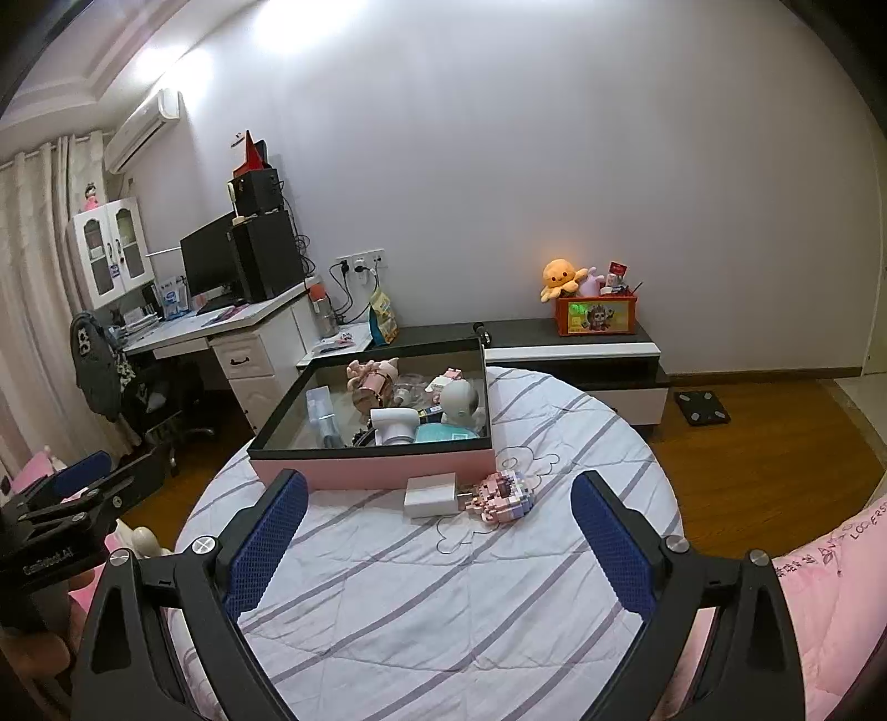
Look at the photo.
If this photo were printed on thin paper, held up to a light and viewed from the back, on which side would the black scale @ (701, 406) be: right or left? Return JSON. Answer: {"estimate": "left"}
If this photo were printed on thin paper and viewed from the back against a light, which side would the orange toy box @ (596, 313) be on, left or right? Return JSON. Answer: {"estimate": "left"}
